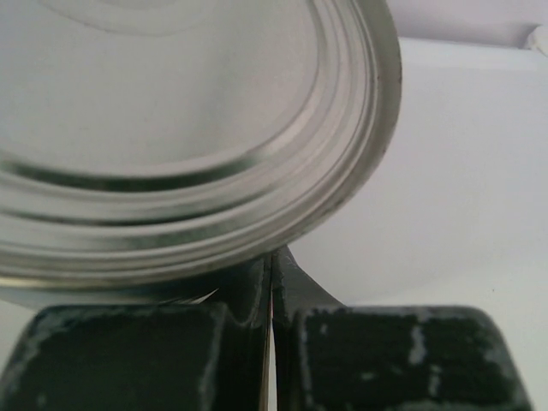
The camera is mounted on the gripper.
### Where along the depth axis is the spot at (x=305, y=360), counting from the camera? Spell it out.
thirty-two millimetres

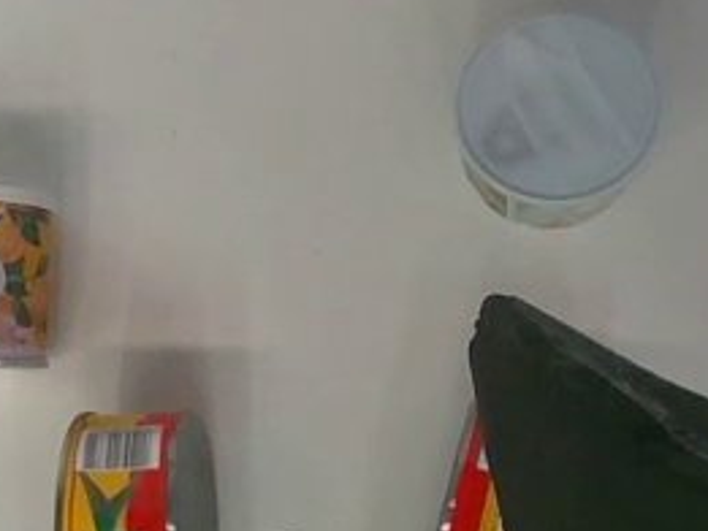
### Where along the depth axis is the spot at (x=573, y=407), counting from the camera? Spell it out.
one hundred fourteen millimetres

